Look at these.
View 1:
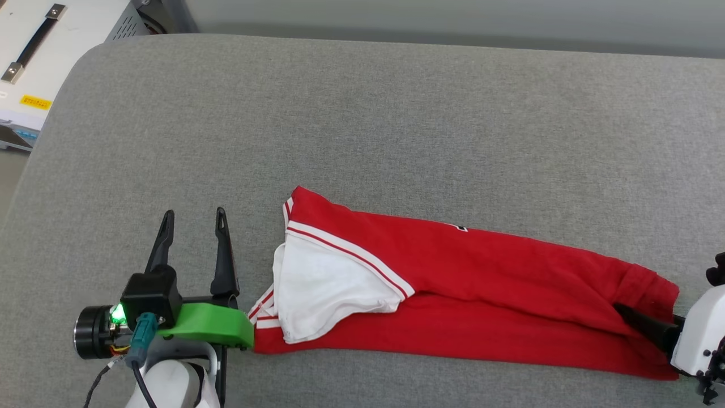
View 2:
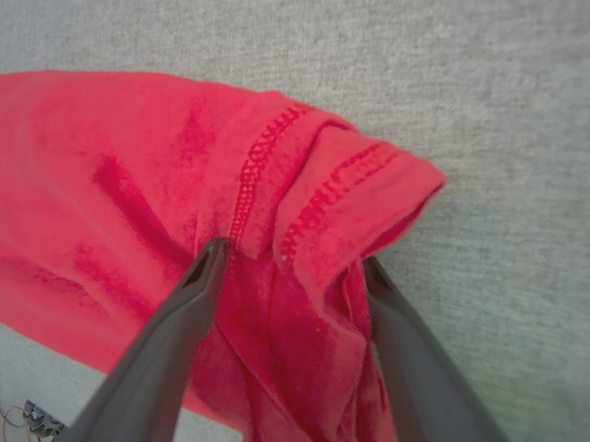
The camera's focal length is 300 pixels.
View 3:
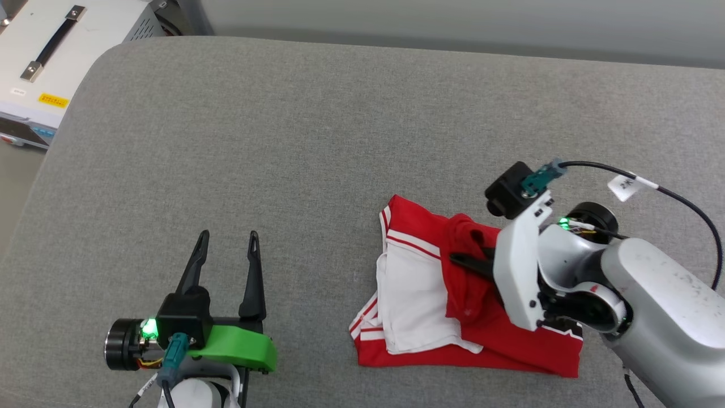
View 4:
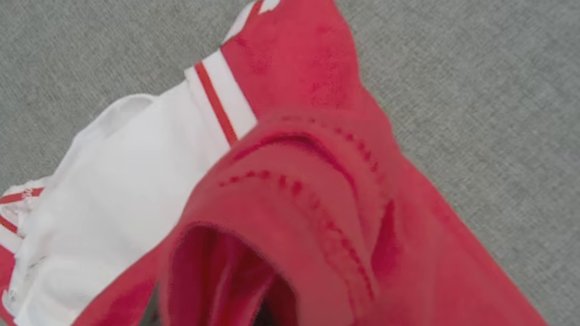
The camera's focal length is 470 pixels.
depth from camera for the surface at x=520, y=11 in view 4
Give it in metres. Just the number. 0.194
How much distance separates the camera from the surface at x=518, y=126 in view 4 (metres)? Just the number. 0.182
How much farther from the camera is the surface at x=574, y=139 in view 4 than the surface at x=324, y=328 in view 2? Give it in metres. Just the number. 0.086
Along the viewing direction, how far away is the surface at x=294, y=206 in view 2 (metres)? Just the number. 0.086
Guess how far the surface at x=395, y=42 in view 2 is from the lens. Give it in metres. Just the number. 0.087
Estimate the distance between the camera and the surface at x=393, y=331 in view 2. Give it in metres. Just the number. 0.075
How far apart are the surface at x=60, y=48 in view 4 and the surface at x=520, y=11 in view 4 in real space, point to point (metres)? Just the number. 0.195
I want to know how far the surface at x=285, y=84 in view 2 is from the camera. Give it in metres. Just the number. 0.099
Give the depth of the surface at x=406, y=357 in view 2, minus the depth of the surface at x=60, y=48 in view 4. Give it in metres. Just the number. -0.146
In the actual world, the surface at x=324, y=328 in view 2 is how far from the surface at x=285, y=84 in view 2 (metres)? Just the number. 0.079
